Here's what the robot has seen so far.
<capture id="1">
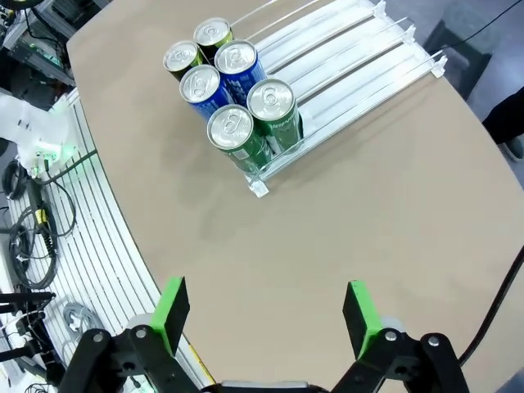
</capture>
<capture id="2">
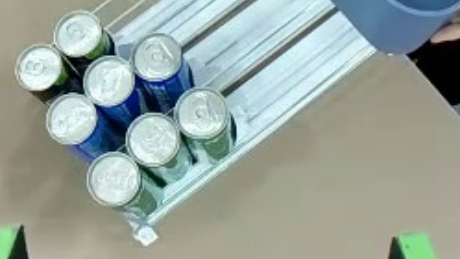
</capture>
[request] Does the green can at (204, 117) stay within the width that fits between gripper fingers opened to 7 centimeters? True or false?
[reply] True.
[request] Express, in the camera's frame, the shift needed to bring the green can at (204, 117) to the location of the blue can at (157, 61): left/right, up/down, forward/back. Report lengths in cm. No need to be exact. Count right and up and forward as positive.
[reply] (-5, 5, 2)
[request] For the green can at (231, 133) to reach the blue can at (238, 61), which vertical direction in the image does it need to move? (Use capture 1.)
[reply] up
